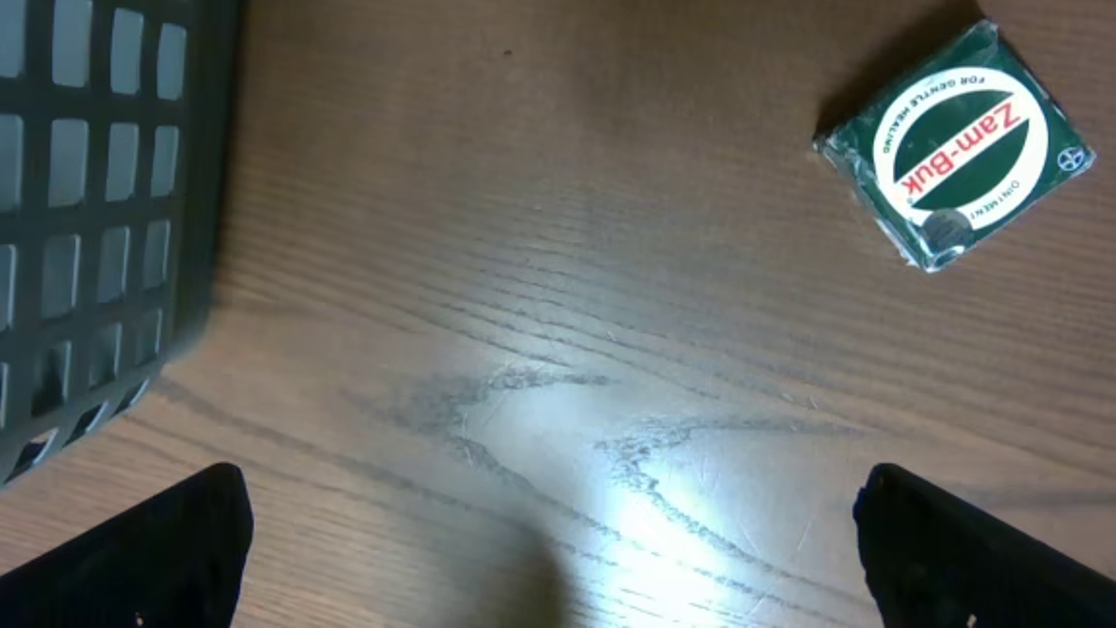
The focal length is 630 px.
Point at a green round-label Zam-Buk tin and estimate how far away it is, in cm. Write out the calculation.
Location: (961, 146)
Endpoints: (906, 80), (1008, 222)
Size in pixels = sqrt((1008 - 906)^2 + (222 - 80)^2) = 175 px
True size: about 6.1 cm
Distance = focal length * true size / size in pixels = 630 * 6.1 / 175 = 22.0 cm
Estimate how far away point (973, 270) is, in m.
0.243
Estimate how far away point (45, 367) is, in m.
0.196
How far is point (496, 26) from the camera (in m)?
0.258
